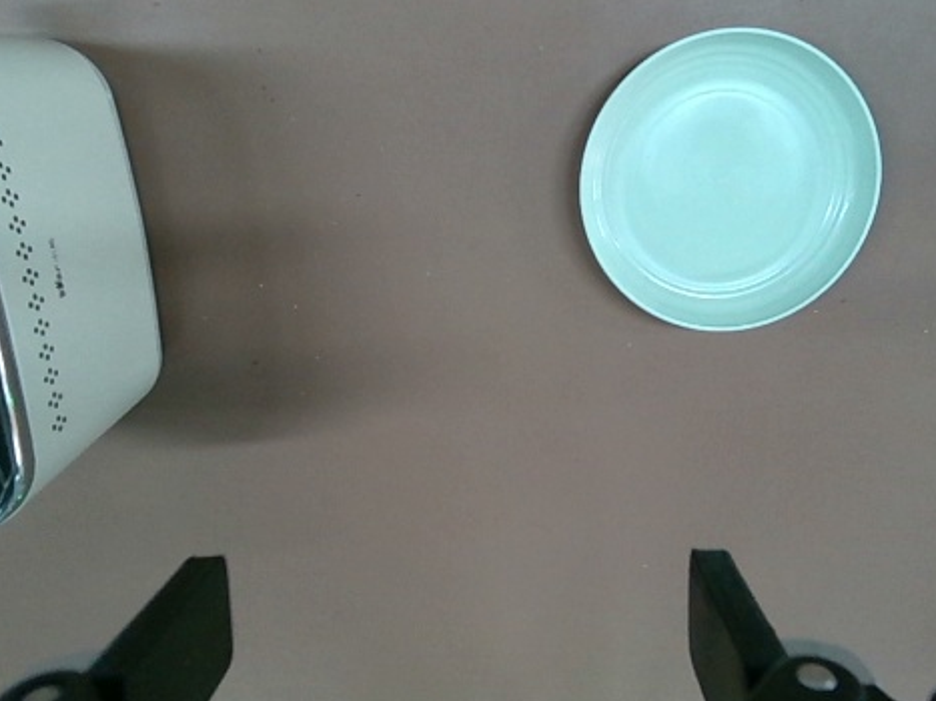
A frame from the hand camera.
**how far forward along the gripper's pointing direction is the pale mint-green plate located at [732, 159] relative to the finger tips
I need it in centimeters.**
About 37 cm

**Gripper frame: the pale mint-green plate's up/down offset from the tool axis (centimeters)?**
11 cm up

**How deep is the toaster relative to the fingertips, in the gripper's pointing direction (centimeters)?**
About 21 cm

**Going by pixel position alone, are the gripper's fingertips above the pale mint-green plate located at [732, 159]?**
No

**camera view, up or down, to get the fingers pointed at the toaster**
Up

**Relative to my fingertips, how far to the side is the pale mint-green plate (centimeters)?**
16 cm to the right

